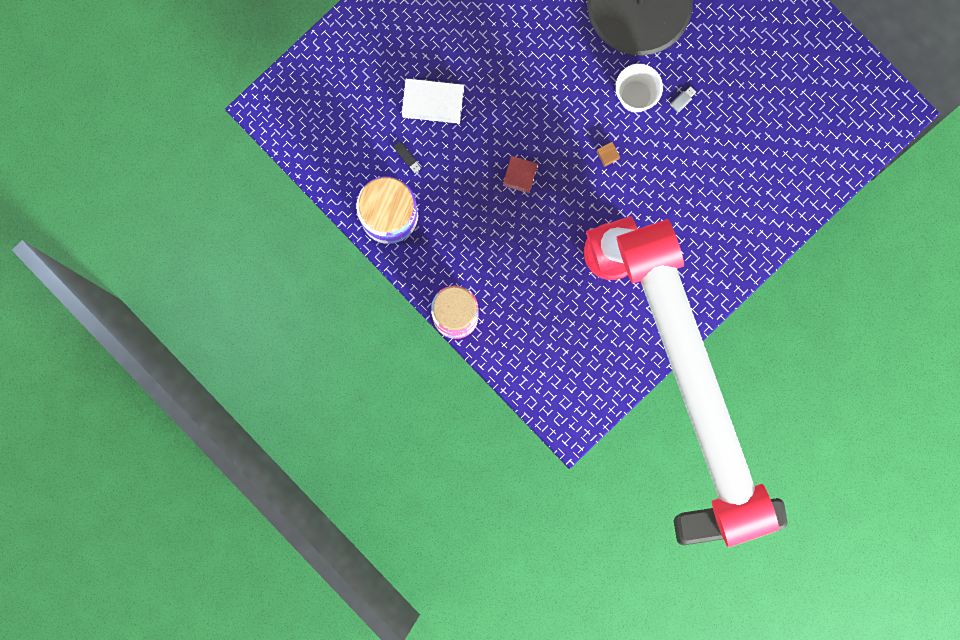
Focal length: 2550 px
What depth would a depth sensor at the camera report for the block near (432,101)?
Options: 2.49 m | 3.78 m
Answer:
3.78 m
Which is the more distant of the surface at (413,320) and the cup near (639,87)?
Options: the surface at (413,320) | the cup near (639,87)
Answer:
the surface at (413,320)
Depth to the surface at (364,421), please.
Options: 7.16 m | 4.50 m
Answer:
4.50 m
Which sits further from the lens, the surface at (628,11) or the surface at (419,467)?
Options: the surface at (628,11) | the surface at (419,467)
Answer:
the surface at (419,467)
